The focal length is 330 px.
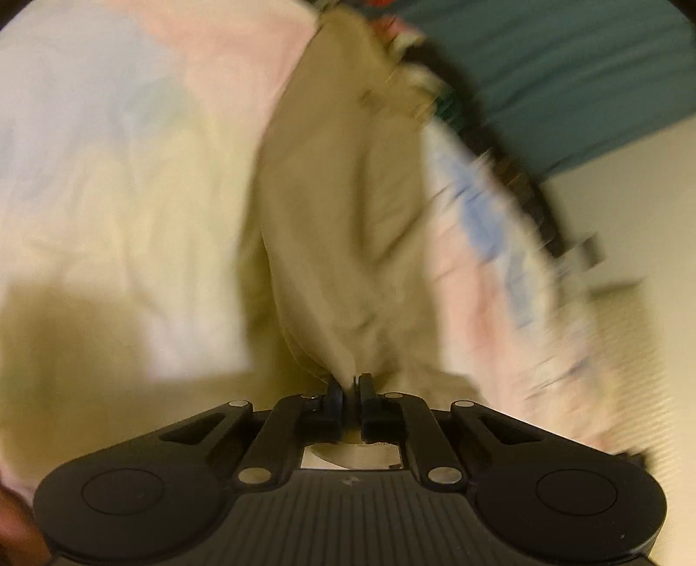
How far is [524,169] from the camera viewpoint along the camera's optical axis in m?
1.803

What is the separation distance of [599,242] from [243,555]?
193.1cm

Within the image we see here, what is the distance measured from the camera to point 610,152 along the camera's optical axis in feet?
4.557

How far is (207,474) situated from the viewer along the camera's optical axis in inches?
2.19

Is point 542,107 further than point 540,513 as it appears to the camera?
Yes

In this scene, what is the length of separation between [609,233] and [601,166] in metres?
0.487

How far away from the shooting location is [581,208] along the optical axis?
4.923 feet

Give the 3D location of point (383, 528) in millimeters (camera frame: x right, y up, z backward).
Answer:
(5, -40, -45)

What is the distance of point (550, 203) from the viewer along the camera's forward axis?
1625mm

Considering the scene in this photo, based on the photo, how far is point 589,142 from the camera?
1.488m

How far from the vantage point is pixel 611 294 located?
124.7cm

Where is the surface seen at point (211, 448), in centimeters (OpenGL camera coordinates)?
(-3.5, -3.6, -6.6)

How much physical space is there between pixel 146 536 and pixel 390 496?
4.7 cm

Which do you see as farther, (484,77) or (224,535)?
(484,77)

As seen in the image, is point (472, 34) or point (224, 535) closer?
point (224, 535)

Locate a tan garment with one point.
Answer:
(339,218)

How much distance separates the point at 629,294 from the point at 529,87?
3.948 ft

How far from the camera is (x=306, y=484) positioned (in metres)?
0.057
